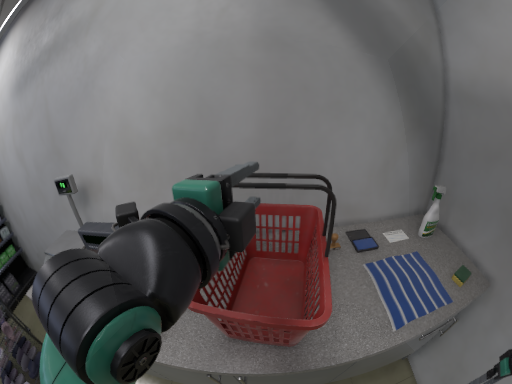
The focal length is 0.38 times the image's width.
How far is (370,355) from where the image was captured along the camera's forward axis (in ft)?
1.092

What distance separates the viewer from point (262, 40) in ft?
1.826

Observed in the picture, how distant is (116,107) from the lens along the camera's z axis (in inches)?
25.26

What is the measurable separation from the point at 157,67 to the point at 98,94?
33.7 cm

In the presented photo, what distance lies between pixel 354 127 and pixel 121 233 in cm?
81.4

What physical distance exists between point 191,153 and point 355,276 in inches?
30.81

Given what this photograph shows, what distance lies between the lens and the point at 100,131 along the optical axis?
26.81 inches

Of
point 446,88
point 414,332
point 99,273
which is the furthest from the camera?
point 446,88

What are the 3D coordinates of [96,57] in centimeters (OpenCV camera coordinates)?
(-73.1, -61.7, 52.6)

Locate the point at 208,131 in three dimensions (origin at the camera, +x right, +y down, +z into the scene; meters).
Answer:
(-0.181, -0.230, 0.705)

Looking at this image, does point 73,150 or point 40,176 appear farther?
point 40,176

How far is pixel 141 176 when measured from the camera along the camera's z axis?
780 mm

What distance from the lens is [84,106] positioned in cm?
62.0

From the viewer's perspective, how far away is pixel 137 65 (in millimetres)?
573

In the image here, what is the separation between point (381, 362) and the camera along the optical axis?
580 mm

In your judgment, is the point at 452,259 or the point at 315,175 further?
the point at 452,259

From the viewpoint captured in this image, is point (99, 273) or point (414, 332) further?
point (414, 332)

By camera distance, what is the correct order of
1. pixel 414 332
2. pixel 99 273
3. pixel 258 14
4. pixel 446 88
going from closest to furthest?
pixel 99 273, pixel 414 332, pixel 258 14, pixel 446 88

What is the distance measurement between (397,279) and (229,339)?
609 mm

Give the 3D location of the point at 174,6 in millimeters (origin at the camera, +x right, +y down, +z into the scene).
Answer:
(-321, -731, 471)

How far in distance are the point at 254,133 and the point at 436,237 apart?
102.3 centimetres

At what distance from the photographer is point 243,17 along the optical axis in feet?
1.684

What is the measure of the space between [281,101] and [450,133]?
0.903 meters
